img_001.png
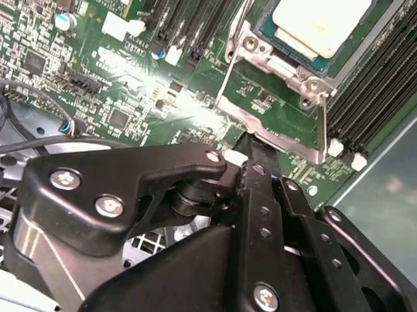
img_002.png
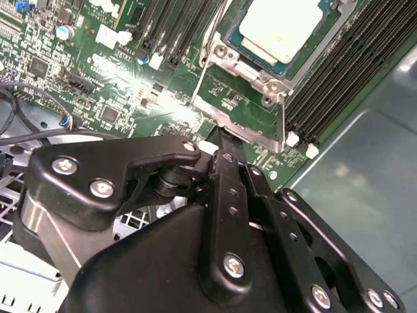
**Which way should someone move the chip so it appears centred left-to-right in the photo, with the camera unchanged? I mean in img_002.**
right

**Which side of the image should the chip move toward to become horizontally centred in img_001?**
right

